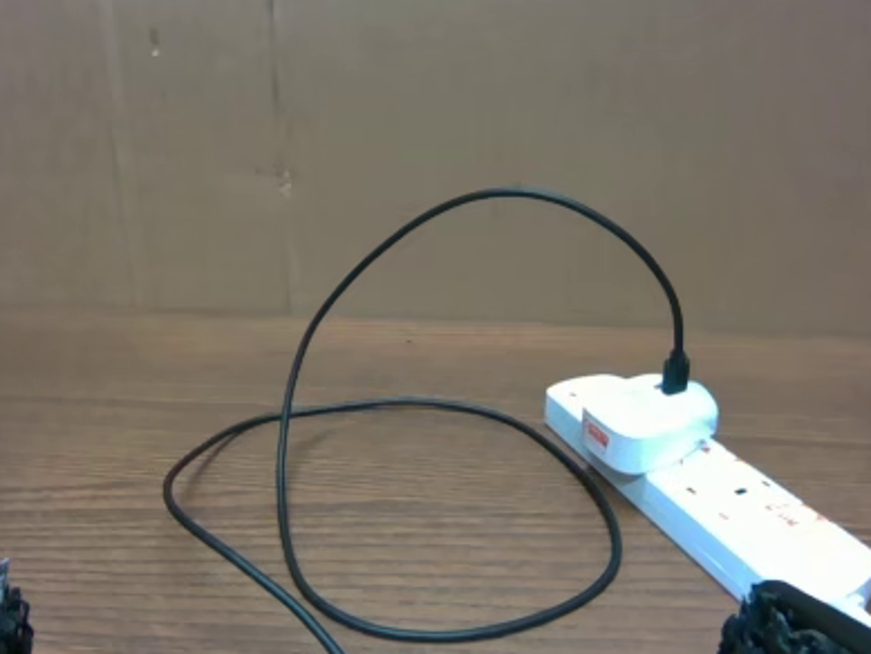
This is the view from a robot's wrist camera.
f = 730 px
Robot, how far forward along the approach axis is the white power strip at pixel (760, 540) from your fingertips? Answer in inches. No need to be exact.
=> About 8 in
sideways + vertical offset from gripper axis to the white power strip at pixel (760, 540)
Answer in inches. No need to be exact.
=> Right 7 in, then down 6 in
